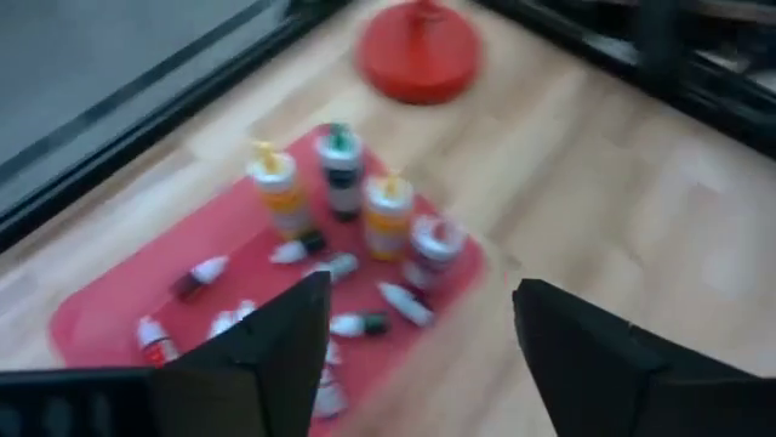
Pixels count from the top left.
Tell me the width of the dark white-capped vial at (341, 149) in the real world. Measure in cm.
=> Around 3.1 cm, I'd say.
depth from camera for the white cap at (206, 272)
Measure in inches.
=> I'd say 12.8 in.
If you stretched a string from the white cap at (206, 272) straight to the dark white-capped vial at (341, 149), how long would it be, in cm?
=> They're about 15.5 cm apart.
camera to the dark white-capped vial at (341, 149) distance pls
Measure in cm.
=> About 28.6 cm.
